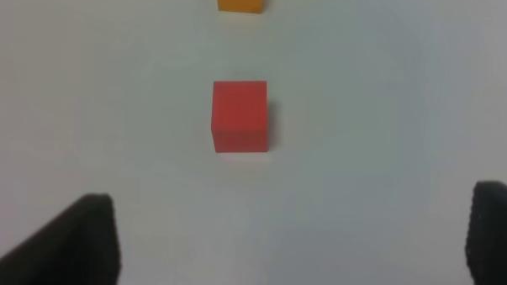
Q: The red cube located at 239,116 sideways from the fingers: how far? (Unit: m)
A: 0.018 to the left
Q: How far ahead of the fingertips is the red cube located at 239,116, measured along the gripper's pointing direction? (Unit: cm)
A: 23.1
